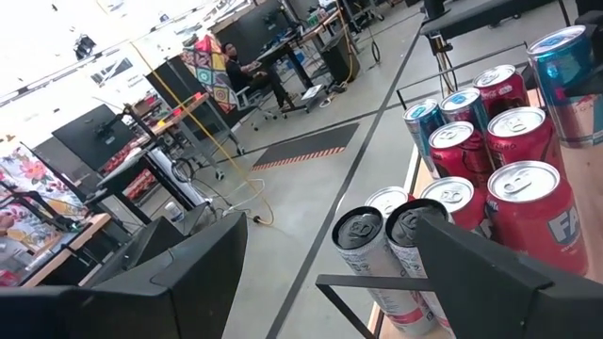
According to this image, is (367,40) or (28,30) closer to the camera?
(28,30)

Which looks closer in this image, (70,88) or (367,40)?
(70,88)

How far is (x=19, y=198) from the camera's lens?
2.453 metres

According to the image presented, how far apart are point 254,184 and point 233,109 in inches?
117.45

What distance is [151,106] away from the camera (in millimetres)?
5248

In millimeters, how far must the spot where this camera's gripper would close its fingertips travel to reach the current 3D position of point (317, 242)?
1990

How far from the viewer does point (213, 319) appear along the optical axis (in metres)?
0.078

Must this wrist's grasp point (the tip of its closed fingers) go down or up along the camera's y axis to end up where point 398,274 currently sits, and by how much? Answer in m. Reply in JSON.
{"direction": "down", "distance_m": 0.078}

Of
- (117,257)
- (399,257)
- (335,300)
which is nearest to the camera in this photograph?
(399,257)

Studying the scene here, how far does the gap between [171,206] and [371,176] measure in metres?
2.354

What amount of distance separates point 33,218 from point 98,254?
69.5cm

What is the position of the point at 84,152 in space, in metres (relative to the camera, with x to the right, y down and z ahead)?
(-1.864, -0.172, 2.563)

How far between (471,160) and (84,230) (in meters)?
2.527

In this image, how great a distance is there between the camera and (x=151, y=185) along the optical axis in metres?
5.223

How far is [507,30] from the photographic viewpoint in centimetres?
292.5

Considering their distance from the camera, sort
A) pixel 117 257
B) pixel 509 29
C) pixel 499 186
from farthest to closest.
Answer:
1. pixel 509 29
2. pixel 117 257
3. pixel 499 186

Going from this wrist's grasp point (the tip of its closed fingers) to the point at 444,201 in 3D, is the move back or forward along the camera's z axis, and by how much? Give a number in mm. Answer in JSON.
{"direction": "forward", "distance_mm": 194}

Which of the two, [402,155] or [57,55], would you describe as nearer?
[402,155]

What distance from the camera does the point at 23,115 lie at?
13.440ft

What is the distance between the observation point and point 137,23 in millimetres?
4996

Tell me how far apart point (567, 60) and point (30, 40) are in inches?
233.54

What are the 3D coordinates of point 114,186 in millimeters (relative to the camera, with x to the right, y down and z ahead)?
(-1736, 134, 2773)

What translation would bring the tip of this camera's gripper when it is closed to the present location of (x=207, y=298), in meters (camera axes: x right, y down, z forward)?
(-0.034, 0.012, -0.036)

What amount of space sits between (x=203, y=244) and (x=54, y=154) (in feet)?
14.051

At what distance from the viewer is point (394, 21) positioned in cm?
555.2

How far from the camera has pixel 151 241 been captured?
2104 mm

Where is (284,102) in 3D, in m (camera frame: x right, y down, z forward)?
(-0.322, -1.122, 4.889)
